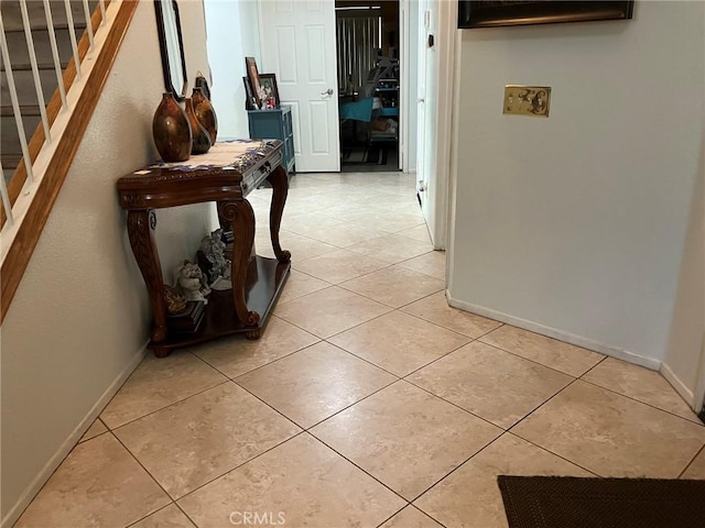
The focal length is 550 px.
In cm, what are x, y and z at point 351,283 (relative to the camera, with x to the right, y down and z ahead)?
(0, 11, 322)

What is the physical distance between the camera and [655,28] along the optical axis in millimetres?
1928

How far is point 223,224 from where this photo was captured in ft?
11.1

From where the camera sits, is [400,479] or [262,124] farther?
[262,124]

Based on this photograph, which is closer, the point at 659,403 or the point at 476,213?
the point at 659,403

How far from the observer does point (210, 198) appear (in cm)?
231

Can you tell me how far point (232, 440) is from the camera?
1878 millimetres

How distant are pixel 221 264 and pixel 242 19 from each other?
12.7ft

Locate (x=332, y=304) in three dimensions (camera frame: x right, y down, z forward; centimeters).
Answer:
(-11, 22, 295)

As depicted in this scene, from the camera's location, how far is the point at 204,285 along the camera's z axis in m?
2.84

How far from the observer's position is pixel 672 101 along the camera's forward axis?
1.95 m

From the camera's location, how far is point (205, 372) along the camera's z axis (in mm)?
2312

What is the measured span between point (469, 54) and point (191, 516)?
2.11 meters

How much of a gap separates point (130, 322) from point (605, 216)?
2.02 metres

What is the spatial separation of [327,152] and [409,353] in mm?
4526

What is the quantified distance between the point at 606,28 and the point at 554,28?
0.65 feet

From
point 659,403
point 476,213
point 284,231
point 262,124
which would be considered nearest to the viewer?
point 659,403

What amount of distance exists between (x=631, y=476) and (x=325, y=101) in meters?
5.46

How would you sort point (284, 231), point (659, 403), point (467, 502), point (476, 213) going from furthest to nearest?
point (284, 231) → point (476, 213) → point (659, 403) → point (467, 502)

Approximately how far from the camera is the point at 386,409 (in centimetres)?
202

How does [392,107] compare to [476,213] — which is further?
[392,107]

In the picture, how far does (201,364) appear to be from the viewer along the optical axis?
2.38 meters

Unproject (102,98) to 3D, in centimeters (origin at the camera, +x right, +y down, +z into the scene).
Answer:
(-96, -64, 212)
